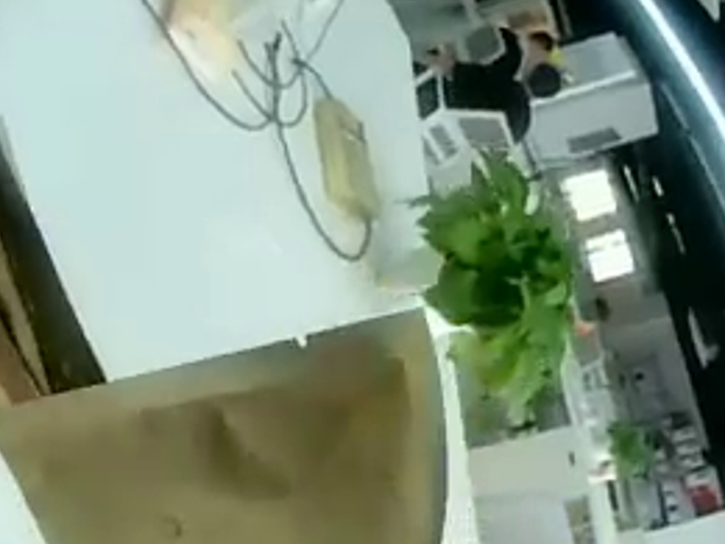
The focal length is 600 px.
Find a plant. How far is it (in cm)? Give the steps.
Location: (503, 288)
Edges: (448, 317), (568, 252)
Span in the image = sqrt((568 - 448)^2 + (317 - 252)^2) = 136 px
Physical span ≈ 19.9 cm
Depth = focal length * physical span / span in the image = 600 * 19.9 / 136 = 87.8 cm
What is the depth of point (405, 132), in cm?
144.8
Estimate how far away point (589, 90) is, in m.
5.344
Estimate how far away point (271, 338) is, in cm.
62.9
